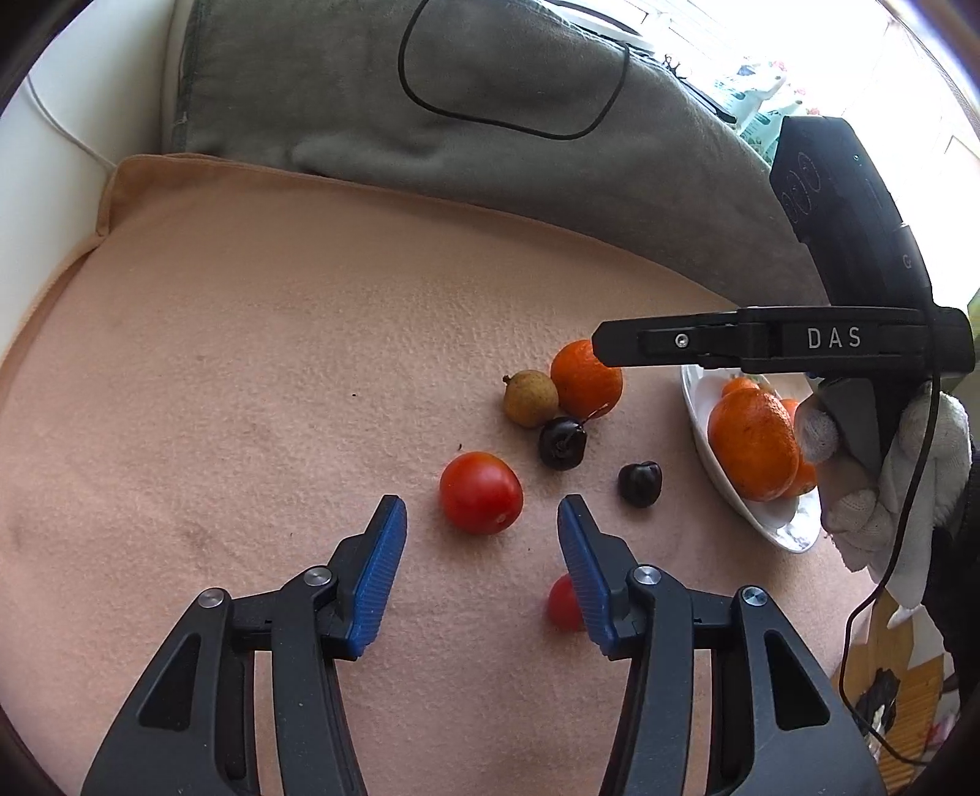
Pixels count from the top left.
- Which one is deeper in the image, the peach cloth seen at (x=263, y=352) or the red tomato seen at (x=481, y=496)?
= peach cloth
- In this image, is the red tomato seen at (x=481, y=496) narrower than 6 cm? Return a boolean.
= True
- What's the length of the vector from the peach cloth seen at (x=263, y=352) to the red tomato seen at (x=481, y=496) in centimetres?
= 11.9
